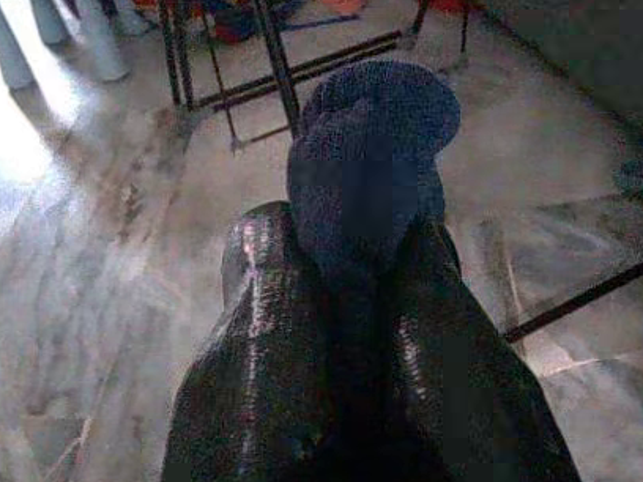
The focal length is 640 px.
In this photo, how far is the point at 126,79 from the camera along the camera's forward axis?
147.9cm

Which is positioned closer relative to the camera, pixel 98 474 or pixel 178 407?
pixel 178 407

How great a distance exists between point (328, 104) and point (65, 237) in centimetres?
114.2

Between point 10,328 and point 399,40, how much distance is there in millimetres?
992

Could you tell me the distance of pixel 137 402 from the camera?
2.911 ft

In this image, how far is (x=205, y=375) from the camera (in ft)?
0.206

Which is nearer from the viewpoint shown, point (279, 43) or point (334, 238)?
point (334, 238)

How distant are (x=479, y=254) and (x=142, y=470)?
0.582m

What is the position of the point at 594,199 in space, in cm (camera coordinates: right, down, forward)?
(45.6, -7.0, 108.5)

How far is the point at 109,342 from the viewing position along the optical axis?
95.9cm

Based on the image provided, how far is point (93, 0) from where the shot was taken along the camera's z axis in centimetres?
135.5

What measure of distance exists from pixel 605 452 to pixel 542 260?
30.6 cm

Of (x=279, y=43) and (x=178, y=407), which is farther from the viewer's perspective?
(x=279, y=43)

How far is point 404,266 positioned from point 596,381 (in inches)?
34.35

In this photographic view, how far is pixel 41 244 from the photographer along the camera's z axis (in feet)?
3.671

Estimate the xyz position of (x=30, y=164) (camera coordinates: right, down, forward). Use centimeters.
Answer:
(-59.6, -15.6, 128.6)

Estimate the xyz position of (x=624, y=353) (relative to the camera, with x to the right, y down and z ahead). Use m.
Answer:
(0.405, 0.150, 0.879)

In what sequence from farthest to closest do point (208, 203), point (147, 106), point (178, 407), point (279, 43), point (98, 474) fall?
point (147, 106)
point (208, 203)
point (98, 474)
point (279, 43)
point (178, 407)

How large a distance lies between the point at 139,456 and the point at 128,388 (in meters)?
0.104

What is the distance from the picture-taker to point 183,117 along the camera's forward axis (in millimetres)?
1348

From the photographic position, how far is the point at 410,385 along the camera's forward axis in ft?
0.205

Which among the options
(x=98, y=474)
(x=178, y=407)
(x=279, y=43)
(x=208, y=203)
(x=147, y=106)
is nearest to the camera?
(x=178, y=407)

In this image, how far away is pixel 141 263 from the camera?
3.494ft
